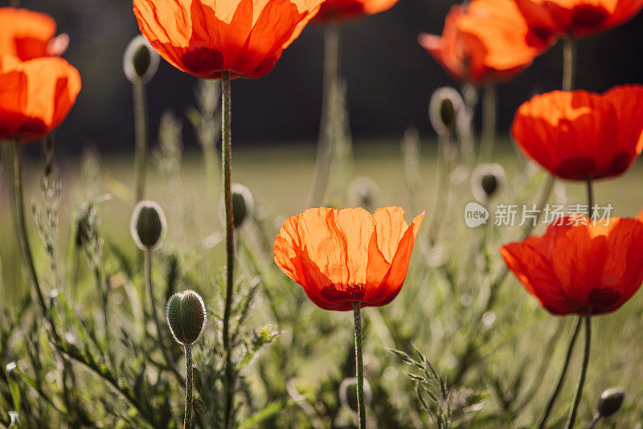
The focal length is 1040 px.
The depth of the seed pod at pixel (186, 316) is 49.3 cm.
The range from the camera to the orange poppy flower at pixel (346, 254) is 50.7 cm.
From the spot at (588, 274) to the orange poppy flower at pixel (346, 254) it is 12.9 cm.
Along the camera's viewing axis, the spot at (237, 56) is 52.9 cm out.
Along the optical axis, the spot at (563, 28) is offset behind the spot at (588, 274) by 14.1 cm.
